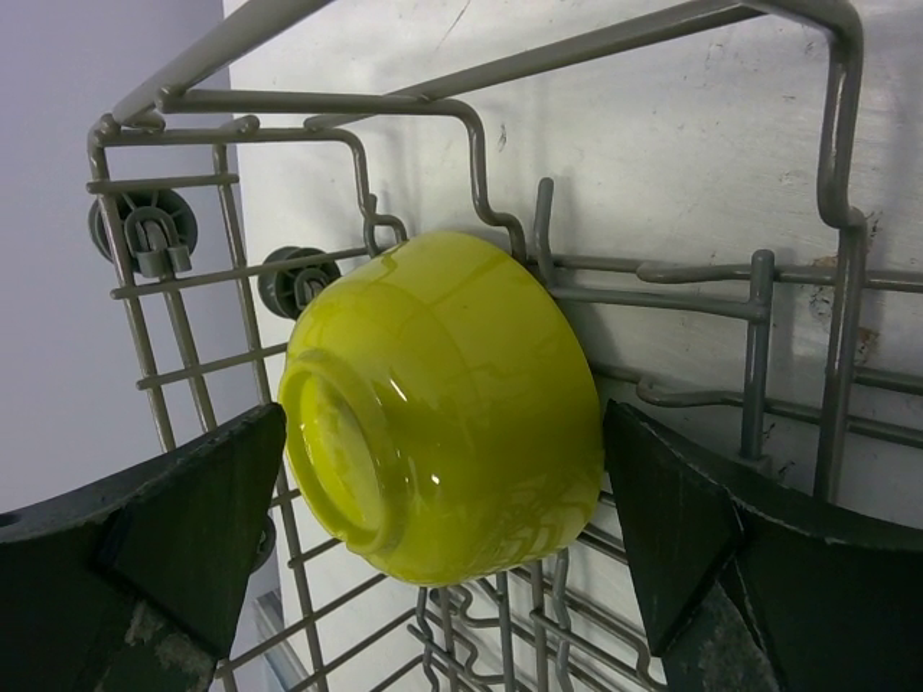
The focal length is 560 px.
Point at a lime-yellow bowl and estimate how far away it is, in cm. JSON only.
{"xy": [437, 392], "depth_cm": 12.1}
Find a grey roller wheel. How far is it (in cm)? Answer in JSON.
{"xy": [286, 291], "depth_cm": 21.0}
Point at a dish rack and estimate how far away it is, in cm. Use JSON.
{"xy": [149, 244], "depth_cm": 16.9}
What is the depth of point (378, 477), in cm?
12.6
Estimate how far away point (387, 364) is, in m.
0.125
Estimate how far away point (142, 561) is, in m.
0.084
